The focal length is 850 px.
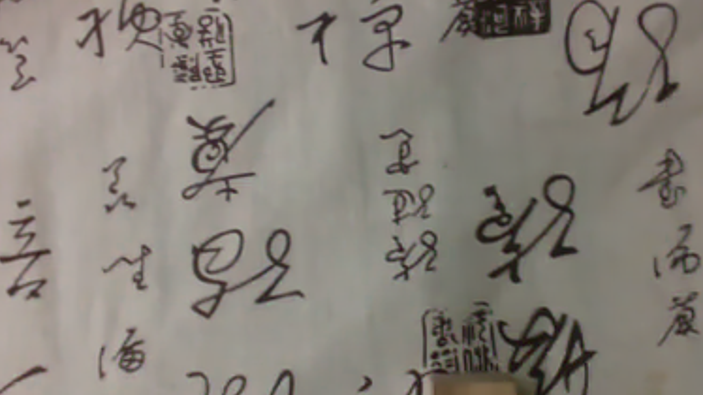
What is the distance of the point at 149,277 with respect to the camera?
0.322 meters

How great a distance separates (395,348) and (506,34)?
12.8cm

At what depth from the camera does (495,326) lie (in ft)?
1.040

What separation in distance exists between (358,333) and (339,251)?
1.25 inches

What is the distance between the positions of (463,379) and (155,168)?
0.140 metres

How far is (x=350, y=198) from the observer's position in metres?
0.322

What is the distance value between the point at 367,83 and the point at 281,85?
1.31 inches

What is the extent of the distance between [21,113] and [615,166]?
22.8 cm

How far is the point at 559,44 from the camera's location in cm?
32.7

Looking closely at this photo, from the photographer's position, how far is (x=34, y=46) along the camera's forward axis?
0.333m

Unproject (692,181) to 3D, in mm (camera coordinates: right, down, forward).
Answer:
(130, -6, 320)

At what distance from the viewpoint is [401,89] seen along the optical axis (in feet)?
1.069

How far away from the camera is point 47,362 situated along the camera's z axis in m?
0.320

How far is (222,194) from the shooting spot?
0.324 meters

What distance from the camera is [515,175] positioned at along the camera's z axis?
0.321 metres

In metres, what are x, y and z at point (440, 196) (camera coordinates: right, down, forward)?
(0.034, 0.000, 0.321)

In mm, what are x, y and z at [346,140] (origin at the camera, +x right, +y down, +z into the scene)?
(-2, -22, 325)
